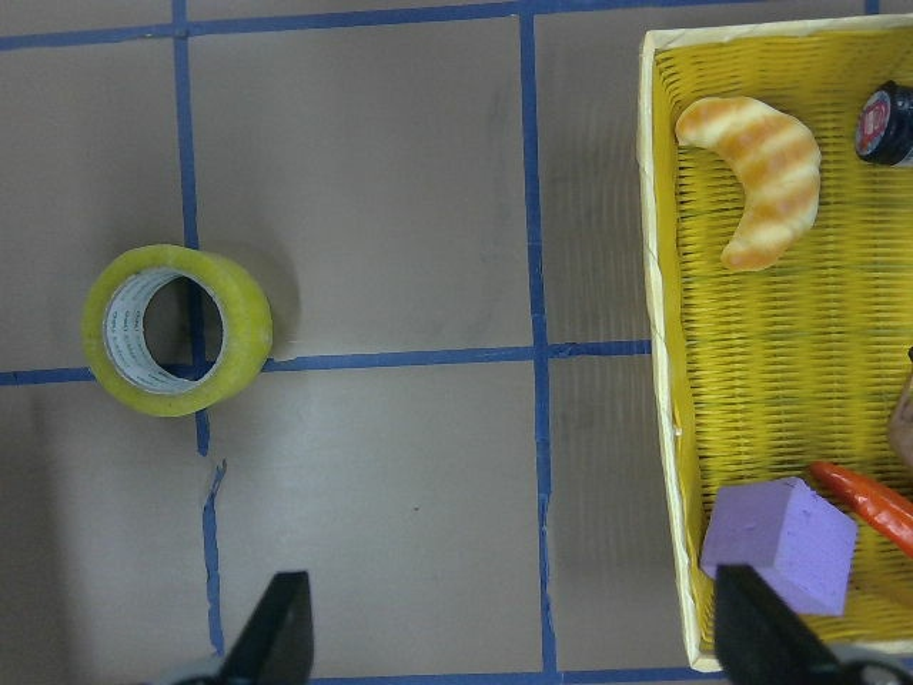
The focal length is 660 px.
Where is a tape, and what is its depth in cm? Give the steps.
Location: (121, 364)
Endpoints: (83, 313), (268, 352)
Apparent size = sqrt((268 - 83)**2 + (352 - 313)**2) = 189 px
Actual size ~ 11.9 cm
Depth = focal length * actual size / apparent size = 660 * 11.9 / 189 = 41.6 cm
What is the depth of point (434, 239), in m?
0.466
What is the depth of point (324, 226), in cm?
46.8
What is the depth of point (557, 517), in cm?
47.4
